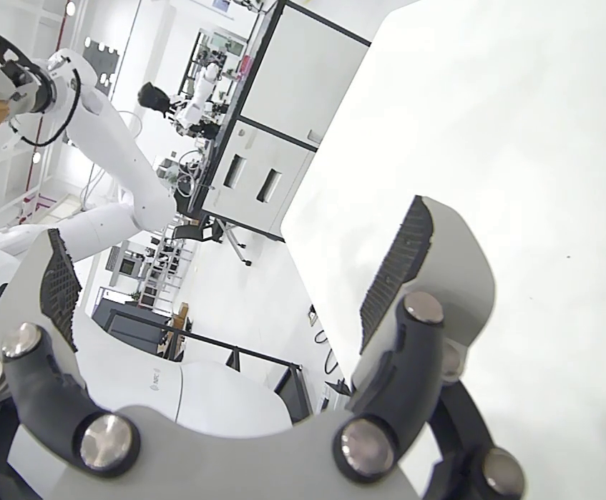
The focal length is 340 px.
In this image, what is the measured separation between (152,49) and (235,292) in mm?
4703

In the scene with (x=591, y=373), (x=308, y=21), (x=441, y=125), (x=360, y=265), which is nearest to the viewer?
(x=591, y=373)

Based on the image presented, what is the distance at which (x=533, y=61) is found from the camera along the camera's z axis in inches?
15.28

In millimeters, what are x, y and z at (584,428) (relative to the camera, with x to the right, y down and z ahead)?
(192, 122, 263)

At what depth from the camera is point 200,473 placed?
0.06 m

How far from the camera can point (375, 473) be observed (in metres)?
0.06

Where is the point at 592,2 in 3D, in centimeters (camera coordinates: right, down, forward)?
(29.3, -24.4, 33.6)

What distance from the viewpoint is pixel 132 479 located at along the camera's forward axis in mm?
54

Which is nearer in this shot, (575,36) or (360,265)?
(575,36)

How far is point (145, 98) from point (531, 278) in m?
2.65

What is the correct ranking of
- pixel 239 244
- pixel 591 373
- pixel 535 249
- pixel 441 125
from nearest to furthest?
pixel 591 373, pixel 535 249, pixel 441 125, pixel 239 244

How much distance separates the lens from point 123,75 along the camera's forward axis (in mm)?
5383

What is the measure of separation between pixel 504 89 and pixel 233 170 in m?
0.87

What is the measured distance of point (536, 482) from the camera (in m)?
0.28

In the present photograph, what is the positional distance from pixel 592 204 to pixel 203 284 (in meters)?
5.04

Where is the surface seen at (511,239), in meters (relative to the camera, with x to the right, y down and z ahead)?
(0.198, -0.010, 0.359)

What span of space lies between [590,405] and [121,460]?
0.32 meters

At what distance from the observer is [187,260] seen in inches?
219.59

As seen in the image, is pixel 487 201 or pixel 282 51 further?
pixel 282 51

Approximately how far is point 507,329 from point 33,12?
628.2 centimetres

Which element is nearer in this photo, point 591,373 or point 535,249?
point 591,373

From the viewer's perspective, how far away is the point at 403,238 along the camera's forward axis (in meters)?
0.11

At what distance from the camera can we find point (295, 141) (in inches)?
44.42
